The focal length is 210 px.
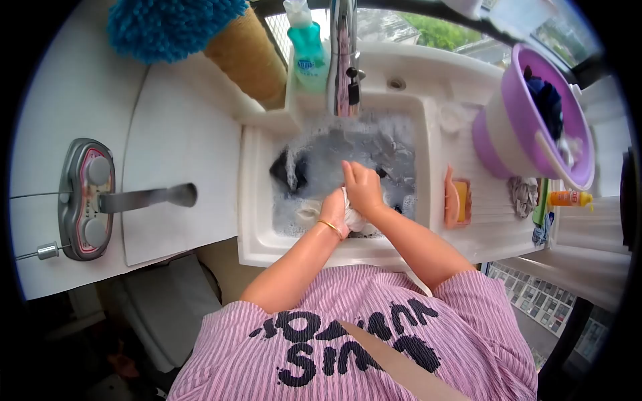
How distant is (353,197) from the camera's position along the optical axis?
0.430 m

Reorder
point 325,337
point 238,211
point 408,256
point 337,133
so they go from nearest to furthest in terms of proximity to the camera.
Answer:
1. point 325,337
2. point 408,256
3. point 238,211
4. point 337,133

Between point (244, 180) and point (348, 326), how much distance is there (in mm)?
431

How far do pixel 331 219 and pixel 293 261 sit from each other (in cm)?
10.8

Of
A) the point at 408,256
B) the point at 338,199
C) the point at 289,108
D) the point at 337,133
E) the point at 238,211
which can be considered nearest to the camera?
the point at 408,256

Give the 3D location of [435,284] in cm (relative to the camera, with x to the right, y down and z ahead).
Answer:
(20.3, 15.2, 31.0)

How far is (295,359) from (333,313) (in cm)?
15.0

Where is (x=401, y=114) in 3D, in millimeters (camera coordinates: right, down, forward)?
(234, -261, 549)

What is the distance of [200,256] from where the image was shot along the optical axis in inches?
58.23

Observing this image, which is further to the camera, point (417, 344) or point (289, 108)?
point (289, 108)

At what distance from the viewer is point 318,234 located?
0.385m

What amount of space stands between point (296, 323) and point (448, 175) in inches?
18.60

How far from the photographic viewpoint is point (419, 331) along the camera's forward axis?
0.636 feet

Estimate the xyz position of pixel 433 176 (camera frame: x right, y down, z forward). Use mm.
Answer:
(284, -63, 480)

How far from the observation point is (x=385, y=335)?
8.19 inches

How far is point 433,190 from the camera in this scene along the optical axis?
0.478 meters

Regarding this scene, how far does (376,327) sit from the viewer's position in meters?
0.228

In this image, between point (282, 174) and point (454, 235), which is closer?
point (454, 235)

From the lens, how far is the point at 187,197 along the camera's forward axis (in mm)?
226

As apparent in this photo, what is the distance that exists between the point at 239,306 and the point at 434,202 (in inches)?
19.64

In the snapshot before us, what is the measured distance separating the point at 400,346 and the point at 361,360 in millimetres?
52

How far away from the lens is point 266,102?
19.09 inches
